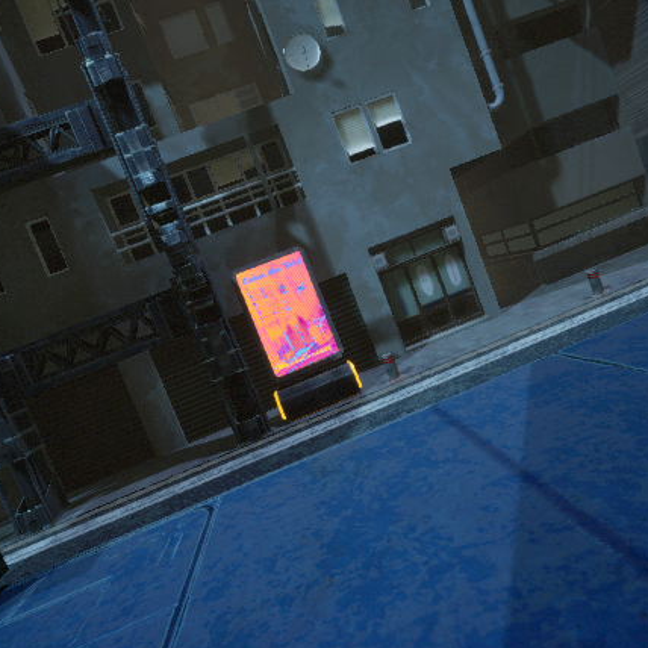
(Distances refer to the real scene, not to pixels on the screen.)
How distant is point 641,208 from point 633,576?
17200 mm

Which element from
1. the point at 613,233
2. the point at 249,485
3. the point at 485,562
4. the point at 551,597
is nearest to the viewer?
the point at 551,597

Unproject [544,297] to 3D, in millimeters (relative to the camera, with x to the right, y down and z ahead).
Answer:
(5825, -708, 12542)

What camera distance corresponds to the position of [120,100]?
9.79 metres

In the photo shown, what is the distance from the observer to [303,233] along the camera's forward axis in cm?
1193

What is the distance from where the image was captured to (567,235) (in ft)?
47.6

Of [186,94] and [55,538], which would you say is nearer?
[55,538]

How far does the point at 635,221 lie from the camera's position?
14050 millimetres

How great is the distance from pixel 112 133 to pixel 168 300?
132 inches

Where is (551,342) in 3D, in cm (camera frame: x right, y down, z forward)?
(418, 34, 871)

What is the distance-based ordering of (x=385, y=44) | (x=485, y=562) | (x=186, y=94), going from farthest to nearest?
(x=186, y=94) > (x=385, y=44) > (x=485, y=562)

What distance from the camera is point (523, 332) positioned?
398 inches

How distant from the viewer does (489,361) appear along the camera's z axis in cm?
912

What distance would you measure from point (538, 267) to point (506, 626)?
15.0 meters

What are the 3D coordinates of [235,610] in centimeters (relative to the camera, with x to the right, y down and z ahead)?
(-18, 58, 100)

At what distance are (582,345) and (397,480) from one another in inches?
36.3

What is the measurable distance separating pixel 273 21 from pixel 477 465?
13.0m

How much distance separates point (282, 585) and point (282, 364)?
441 inches

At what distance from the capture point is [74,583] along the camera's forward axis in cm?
145

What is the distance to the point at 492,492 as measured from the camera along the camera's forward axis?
1.03 m

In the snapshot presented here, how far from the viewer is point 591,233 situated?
46.2 ft

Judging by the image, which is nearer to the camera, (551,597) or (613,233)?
(551,597)

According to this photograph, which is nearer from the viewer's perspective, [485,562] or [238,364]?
[485,562]
